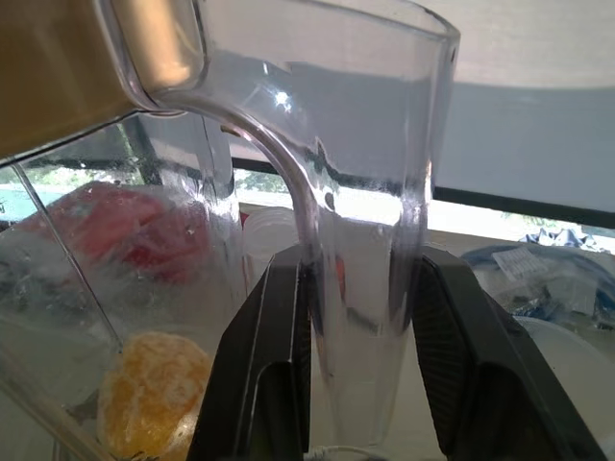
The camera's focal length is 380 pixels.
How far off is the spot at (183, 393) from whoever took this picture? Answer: Looks like 14.6 cm.
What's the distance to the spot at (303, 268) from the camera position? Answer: That's 7.5 cm.
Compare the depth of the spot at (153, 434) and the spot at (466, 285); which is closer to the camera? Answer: That's the spot at (466, 285).
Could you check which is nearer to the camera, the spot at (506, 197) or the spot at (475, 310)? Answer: It's the spot at (475, 310).
